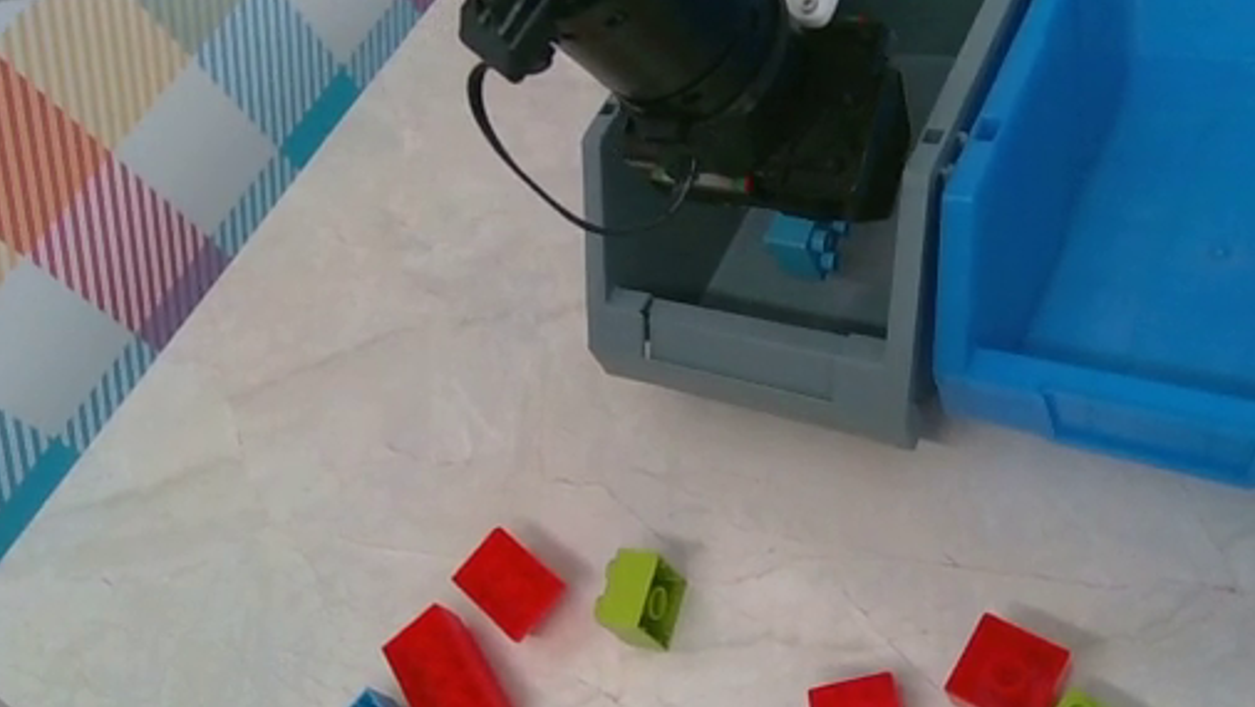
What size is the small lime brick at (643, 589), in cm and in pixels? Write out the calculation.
Actual size ≈ 3.6 cm
Edges: (629, 640), (654, 552)
Size in pixels = sqrt((654 - 629)^2 + (640 - 552)^2) = 91 px
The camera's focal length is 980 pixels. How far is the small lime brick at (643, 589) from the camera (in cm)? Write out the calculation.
Distance from the camera = focal length * actual size / size in pixels = 980 * 3.6 / 91 = 38.8 cm
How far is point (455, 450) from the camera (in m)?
0.499
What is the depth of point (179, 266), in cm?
69.3
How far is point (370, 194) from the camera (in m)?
0.638
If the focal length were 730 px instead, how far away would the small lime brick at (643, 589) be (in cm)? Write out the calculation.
Distance from the camera = focal length * actual size / size in pixels = 730 * 3.6 / 91 = 28.9 cm
